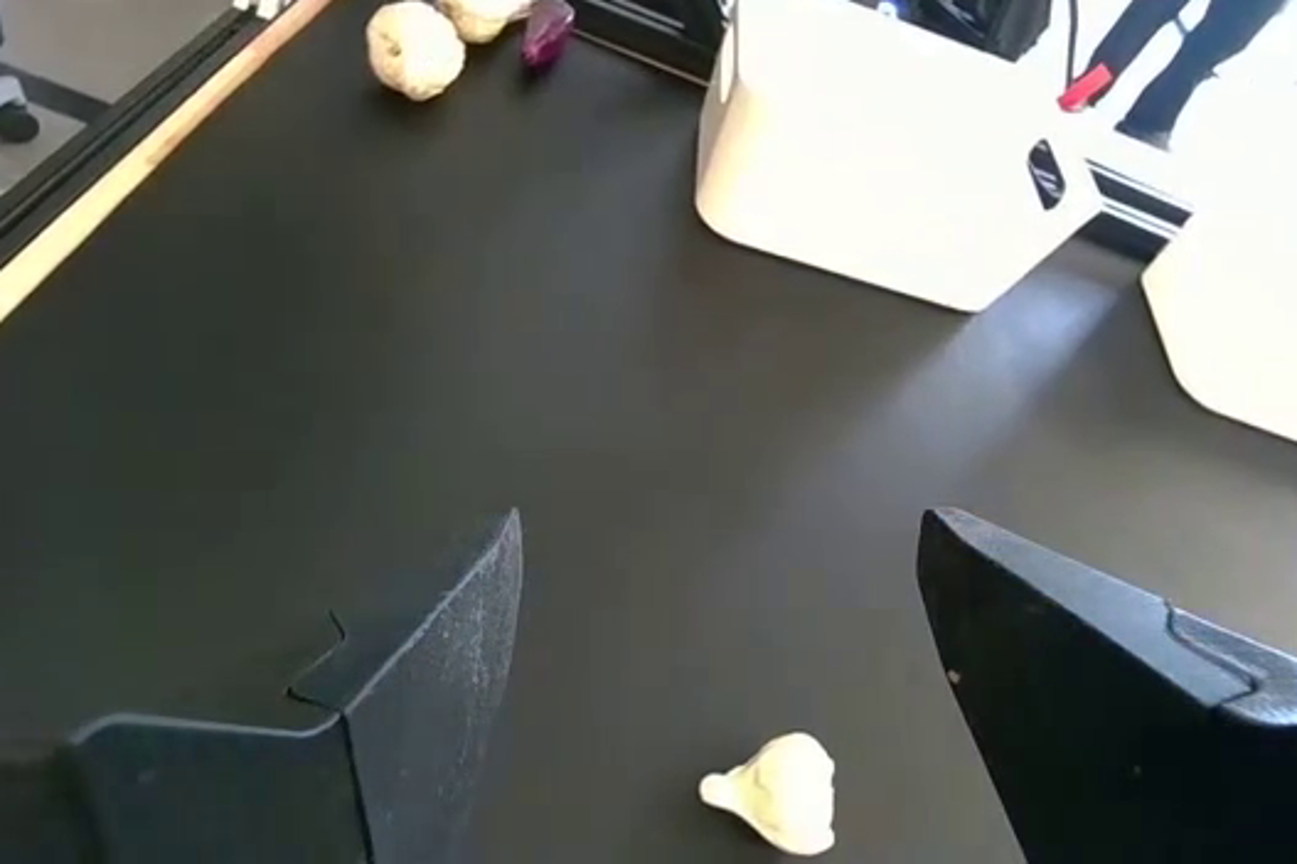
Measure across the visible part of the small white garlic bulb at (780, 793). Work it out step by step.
Real size ~ 4.1 cm
Opposite edges: (700, 793), (833, 793)
Size in pixels = 833 - 700 = 133 px
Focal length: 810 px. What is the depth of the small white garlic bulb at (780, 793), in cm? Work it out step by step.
Depth = focal length * real size / size in pixels = 810 * 4.1 / 133 = 25.0 cm
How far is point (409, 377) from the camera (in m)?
0.308
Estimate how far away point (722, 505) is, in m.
0.320
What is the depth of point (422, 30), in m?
0.393
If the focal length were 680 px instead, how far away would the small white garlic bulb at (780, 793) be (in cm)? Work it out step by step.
Depth = focal length * real size / size in pixels = 680 * 4.1 / 133 = 21.0 cm
